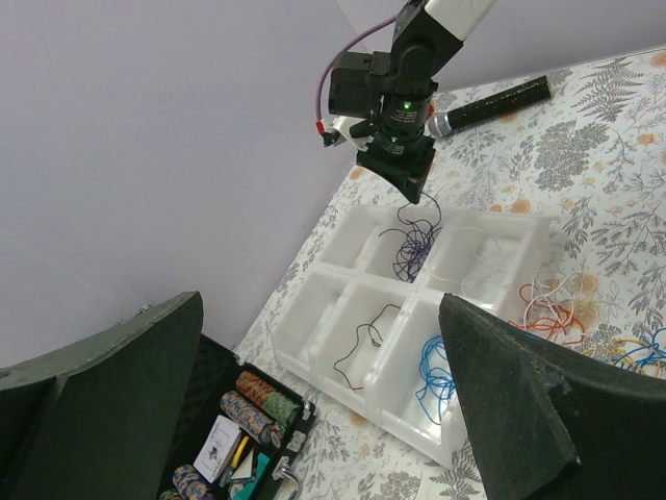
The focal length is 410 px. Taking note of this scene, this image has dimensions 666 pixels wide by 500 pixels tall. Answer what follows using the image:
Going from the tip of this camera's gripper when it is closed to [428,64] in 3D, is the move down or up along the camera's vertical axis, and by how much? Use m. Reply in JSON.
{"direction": "up", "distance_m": 0.210}

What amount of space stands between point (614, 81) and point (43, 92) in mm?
925

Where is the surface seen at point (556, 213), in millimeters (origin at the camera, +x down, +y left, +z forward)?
(-60, -342, 598)

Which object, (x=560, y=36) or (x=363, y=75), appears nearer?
(x=363, y=75)

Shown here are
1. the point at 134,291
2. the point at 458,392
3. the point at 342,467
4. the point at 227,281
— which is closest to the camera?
the point at 458,392

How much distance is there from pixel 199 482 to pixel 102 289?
0.37 metres

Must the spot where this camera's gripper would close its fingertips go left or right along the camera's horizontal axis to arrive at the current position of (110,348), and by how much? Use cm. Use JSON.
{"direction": "left", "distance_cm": 4.6}

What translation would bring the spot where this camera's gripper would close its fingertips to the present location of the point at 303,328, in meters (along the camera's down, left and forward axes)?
(0.118, 0.038, 0.597)

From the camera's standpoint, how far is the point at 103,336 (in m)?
0.10

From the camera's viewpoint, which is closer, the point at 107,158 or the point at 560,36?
the point at 107,158

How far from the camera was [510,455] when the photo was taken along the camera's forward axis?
94 mm

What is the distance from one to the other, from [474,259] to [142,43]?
2.221 ft

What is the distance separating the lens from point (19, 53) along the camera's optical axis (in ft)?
2.00

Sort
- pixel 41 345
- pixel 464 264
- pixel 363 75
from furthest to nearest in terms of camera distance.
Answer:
pixel 41 345, pixel 464 264, pixel 363 75

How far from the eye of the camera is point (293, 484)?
600 mm

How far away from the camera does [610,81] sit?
677 millimetres

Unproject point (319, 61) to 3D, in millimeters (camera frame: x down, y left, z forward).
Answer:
(-450, 11, 953)

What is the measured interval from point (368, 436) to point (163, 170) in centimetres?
58.1

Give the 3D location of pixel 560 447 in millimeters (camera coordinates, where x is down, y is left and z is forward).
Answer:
(36, -43, 74)

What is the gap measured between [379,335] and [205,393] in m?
0.36

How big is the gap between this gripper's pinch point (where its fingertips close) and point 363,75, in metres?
0.37

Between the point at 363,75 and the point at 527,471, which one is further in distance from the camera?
the point at 363,75

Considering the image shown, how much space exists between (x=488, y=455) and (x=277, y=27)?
0.95 meters

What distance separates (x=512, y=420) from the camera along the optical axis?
0.09 metres

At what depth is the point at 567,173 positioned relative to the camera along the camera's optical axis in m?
0.62

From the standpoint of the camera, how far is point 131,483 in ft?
0.32

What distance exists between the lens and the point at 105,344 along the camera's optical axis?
9.3 cm
